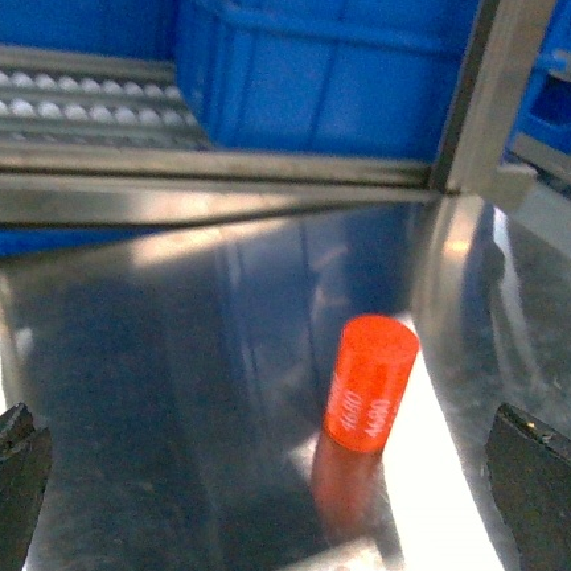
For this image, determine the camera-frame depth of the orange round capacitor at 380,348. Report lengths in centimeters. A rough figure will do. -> 32 centimeters.
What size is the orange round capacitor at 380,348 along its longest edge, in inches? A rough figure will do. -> 4 inches.
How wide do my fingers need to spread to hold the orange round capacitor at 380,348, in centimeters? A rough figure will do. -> 4 centimeters.
